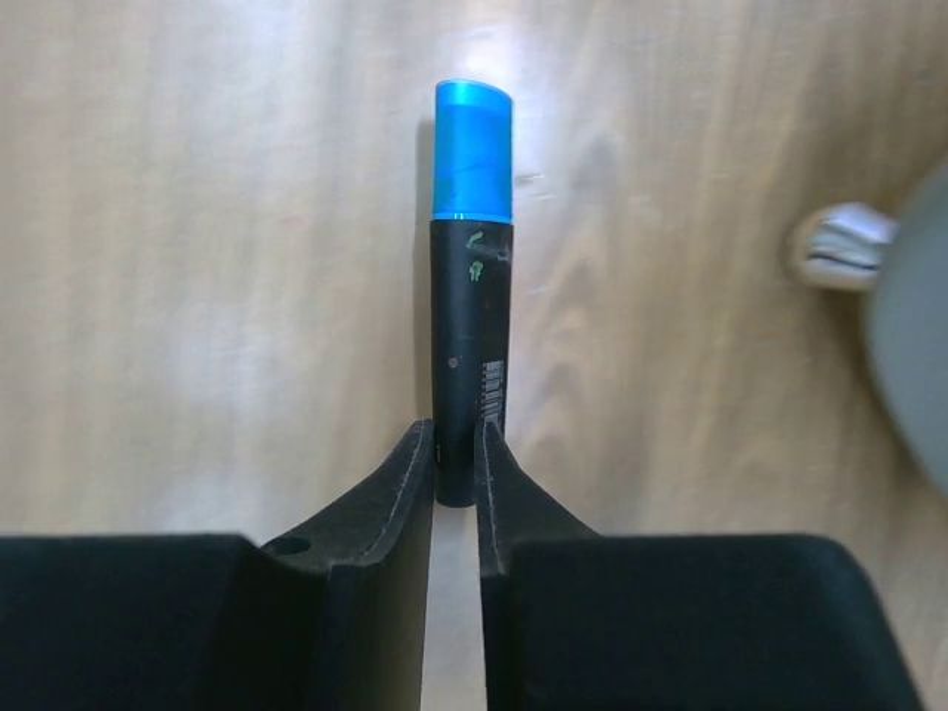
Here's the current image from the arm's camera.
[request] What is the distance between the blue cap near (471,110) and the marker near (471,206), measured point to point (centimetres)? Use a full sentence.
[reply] Taking depth into account, the blue cap near (471,110) and the marker near (471,206) are 2.1 centimetres apart.
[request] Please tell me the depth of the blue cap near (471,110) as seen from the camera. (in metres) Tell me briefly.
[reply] The blue cap near (471,110) sits 0.129 metres from the camera.
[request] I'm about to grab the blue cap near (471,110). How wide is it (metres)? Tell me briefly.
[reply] Width-wise, the blue cap near (471,110) comes in at 0.018 metres.
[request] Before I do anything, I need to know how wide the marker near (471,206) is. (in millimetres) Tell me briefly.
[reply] The marker near (471,206) is roughly 19 millimetres across.
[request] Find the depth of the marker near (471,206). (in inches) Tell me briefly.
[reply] The marker near (471,206) sits 5.2 inches from the camera.
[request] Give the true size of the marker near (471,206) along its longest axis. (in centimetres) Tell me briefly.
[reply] The estimated length of the marker near (471,206) is 10.0 centimetres.
